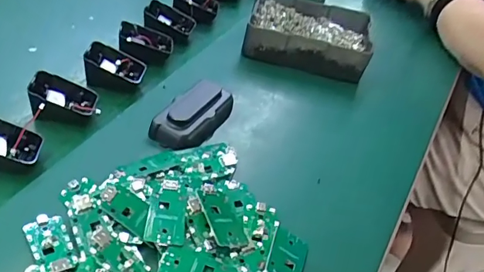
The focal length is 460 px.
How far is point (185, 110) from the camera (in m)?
0.476
